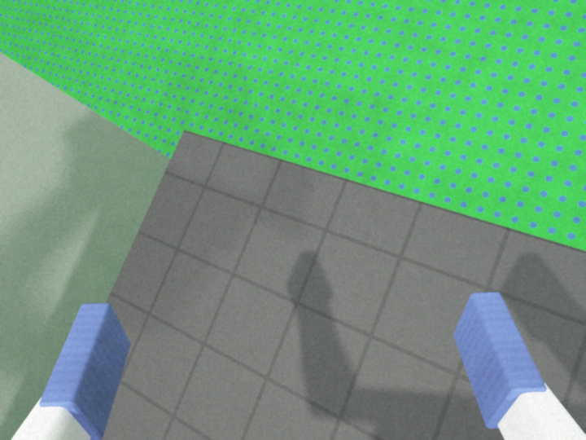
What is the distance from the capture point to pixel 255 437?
0.746 ft

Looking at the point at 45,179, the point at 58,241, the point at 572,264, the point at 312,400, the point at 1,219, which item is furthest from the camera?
the point at 58,241

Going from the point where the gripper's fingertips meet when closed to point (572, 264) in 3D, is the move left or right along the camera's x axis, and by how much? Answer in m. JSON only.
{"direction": "right", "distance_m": 0.134}

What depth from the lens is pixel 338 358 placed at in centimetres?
22.3

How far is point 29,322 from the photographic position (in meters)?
0.445

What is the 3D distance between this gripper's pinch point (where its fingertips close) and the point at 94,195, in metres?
0.412

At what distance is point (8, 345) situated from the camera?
1.415ft

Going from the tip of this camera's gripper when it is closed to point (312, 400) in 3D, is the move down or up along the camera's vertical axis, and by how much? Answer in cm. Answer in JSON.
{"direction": "down", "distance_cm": 6.7}

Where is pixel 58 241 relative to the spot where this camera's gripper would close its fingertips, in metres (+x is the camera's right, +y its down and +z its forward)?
(-0.251, -0.007, 0.320)

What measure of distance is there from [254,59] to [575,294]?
1.371 m

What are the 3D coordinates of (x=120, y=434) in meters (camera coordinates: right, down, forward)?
(-0.105, 0.131, 0.254)

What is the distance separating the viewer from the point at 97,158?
0.454m

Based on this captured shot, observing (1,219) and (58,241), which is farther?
(58,241)

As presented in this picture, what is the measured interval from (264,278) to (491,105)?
1084mm

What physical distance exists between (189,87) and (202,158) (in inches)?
51.17

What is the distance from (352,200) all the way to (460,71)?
1100mm

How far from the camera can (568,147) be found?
1.031m

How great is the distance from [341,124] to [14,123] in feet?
3.229

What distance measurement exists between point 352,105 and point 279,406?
1131mm

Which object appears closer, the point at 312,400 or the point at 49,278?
the point at 312,400

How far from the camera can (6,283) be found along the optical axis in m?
0.407

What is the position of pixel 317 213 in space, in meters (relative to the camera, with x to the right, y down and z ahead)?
(0.014, -0.004, 0.247)

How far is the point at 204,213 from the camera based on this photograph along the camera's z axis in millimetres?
272

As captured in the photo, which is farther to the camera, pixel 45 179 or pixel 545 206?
pixel 545 206

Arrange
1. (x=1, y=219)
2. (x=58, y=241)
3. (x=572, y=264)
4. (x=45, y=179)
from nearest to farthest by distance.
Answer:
(x=572, y=264)
(x=1, y=219)
(x=45, y=179)
(x=58, y=241)

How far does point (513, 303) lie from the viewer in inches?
7.98

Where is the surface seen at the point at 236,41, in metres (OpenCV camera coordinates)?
(-0.198, -0.622, 1.451)
